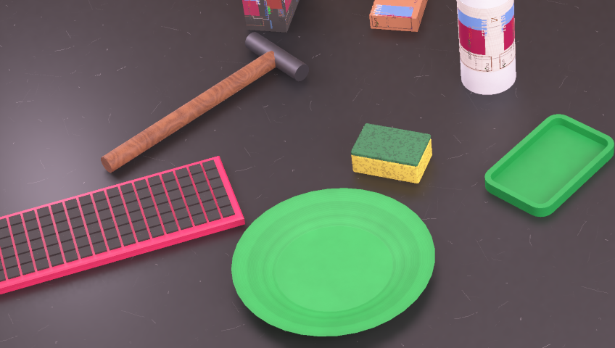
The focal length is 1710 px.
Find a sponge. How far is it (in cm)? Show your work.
Position in the image: (391, 153)
Opposite edges: (354, 146), (429, 160)
Apparent span = √((429 - 354)² + (160 - 146)²) = 76 px
Real span ≈ 10.1 cm
Depth = focal length × real span / apparent span = 1710 × 10.1 / 76 = 227.2 cm
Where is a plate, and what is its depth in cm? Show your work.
Position in the image: (333, 262)
Opposite edges: (232, 278), (433, 246)
Apparent span = √((433 - 232)² + (278 - 246)²) = 204 px
Real span ≈ 25.4 cm
Depth = focal length × real span / apparent span = 1710 × 25.4 / 204 = 212.9 cm
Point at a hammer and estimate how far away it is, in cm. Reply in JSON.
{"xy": [209, 98], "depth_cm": 238.3}
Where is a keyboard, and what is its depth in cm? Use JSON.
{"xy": [116, 223], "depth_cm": 223.2}
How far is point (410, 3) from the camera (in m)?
2.486
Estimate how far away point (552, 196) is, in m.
2.200
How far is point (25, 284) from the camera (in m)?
2.179
